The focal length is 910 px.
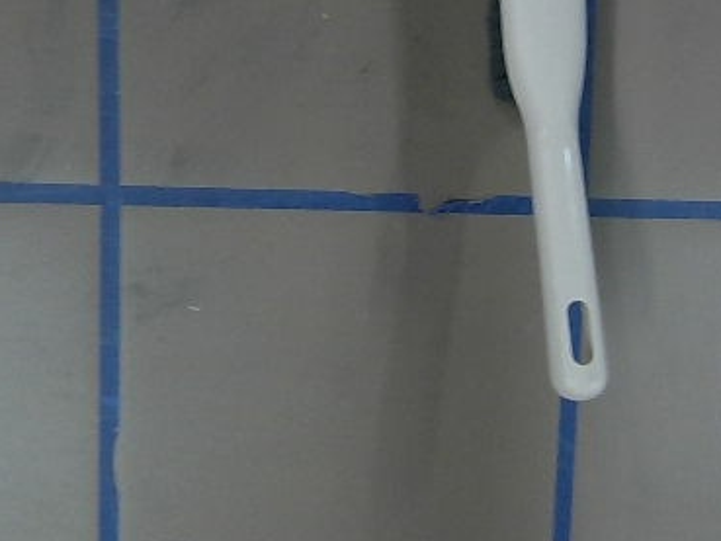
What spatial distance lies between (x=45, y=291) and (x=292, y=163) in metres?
0.14

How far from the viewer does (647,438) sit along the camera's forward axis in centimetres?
49.1

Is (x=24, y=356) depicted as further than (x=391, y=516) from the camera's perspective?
No

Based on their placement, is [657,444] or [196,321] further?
[657,444]

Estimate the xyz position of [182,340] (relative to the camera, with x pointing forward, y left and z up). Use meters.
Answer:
(0.461, 0.089, -0.035)

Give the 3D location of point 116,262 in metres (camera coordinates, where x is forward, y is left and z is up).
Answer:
(0.453, 0.121, 0.004)

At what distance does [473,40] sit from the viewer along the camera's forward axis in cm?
45.2

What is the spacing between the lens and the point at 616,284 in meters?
0.48

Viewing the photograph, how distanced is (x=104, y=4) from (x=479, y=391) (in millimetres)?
270

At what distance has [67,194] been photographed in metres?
0.45

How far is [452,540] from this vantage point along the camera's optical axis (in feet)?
1.61

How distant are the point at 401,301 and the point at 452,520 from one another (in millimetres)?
122

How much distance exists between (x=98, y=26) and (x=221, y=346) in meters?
0.17

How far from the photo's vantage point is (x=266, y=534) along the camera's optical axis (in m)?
0.48

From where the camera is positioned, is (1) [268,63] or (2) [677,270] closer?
(1) [268,63]

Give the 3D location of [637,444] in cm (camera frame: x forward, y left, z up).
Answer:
(49.1, -15.0, -9.4)

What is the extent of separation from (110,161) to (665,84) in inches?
11.19

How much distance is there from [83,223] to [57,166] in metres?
0.03

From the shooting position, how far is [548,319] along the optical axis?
39.6 cm

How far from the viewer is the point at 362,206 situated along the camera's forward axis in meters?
0.46

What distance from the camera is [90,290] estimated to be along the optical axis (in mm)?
453
